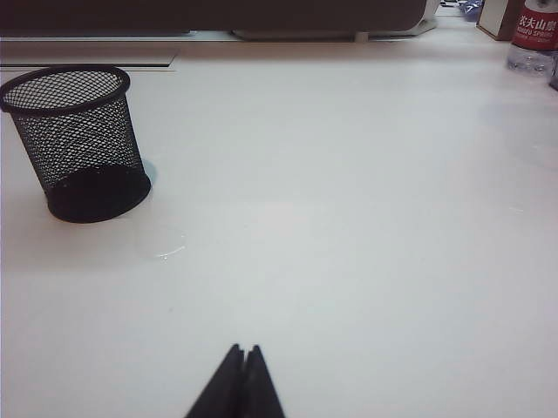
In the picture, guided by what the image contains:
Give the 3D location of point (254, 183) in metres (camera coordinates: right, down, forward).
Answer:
(-0.027, -0.022, 0.360)

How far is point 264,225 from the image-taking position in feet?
1.023

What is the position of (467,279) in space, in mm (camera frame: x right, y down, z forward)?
(125, 49, 271)

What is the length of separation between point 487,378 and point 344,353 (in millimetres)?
77

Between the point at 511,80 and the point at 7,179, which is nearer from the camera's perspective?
the point at 7,179

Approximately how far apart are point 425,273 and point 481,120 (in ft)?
0.926

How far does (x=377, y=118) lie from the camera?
1.546 ft

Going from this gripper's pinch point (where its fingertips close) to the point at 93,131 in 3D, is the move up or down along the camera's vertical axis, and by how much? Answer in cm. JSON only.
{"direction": "up", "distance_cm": 9.1}

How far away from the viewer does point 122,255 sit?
284mm

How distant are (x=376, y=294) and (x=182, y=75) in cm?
45.1

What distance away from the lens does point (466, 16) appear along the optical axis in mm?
876

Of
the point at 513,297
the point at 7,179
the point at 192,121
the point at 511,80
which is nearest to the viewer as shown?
the point at 513,297

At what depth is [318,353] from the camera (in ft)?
0.739

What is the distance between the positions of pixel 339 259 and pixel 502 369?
116 mm

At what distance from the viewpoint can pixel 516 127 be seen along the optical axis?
0.458 m

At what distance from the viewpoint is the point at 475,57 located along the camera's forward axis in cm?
65.8

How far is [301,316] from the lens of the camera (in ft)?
0.803

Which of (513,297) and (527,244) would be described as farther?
(527,244)

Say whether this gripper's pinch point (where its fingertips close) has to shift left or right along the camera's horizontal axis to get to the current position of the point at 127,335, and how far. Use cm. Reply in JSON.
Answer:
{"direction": "left", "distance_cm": 8.2}

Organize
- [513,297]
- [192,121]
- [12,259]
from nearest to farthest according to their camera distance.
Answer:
1. [513,297]
2. [12,259]
3. [192,121]

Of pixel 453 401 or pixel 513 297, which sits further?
pixel 513 297

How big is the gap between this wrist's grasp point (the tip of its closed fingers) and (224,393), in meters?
0.016

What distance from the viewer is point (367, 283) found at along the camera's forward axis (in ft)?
0.876

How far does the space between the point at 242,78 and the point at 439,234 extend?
1.237ft

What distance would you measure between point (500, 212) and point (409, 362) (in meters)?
0.174

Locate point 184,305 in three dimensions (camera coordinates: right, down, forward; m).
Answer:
(-0.063, 0.061, 0.250)

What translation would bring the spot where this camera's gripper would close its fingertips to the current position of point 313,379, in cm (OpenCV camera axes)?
(2.5, 5.5, 11.7)
